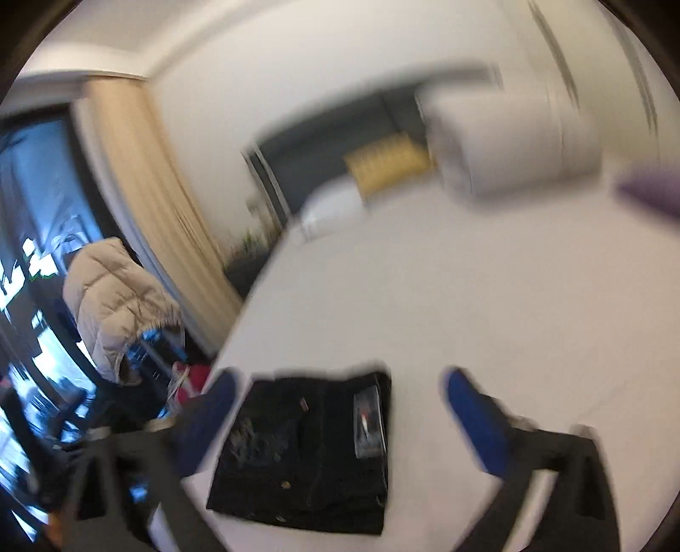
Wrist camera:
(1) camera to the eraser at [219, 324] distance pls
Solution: no eraser in view
